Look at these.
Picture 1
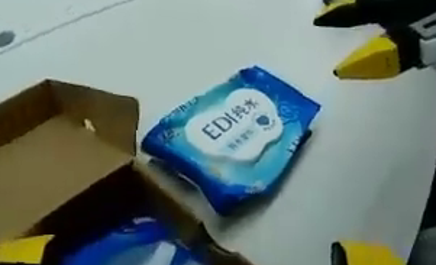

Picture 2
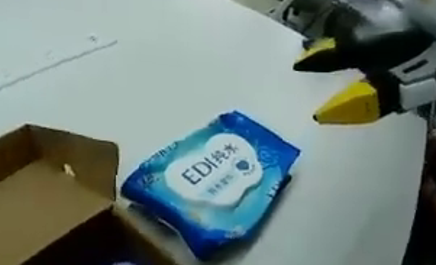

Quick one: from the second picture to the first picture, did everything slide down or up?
up
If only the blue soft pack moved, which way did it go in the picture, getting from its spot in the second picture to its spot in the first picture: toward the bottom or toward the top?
toward the top
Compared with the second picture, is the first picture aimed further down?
yes
